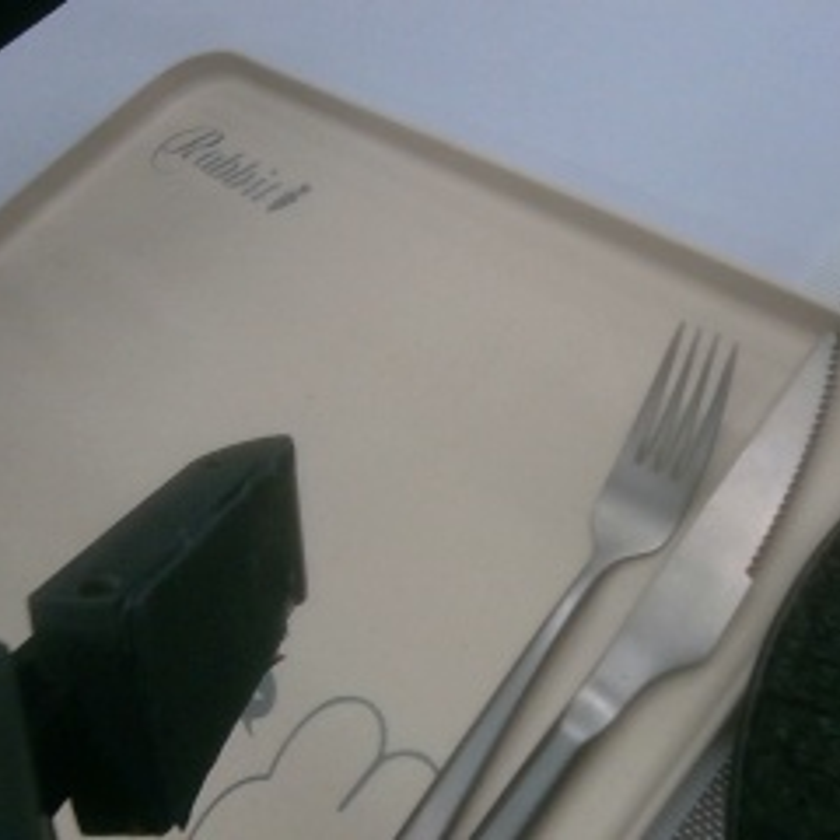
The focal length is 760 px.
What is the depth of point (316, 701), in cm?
20.4
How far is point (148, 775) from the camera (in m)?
0.07
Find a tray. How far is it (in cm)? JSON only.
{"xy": [267, 271], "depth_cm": 29.2}
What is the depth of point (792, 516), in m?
0.20
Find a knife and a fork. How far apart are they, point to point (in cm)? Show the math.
Knife: at (691, 600), depth ≈ 18.9 cm
Fork: at (659, 463), depth ≈ 21.2 cm
Gap across the image ≈ 3.3 cm
Depth gap = 21.2 − 18.9 = 2.3 cm
Distance = √(gap across the image² + depth gap²) = √(3.3² + 2.3²) = 4.0 cm
